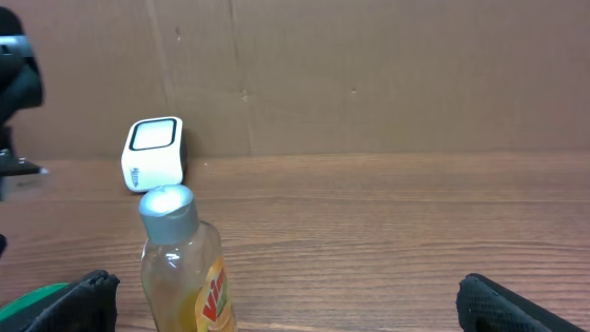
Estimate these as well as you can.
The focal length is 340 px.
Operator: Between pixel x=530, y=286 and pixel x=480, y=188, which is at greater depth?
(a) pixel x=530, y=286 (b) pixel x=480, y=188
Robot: b
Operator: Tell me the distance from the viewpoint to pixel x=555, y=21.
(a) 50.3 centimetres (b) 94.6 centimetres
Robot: a
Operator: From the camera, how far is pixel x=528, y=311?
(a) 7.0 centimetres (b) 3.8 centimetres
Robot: a
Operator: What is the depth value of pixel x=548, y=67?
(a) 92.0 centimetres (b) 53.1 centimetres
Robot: b
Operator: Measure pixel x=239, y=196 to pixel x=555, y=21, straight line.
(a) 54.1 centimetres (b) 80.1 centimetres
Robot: a
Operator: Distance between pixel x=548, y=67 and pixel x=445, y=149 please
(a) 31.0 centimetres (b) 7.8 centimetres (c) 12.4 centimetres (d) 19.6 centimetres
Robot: d
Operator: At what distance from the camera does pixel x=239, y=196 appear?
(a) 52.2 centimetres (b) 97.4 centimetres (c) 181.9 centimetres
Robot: a
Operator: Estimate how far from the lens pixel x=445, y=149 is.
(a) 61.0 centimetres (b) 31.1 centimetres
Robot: a
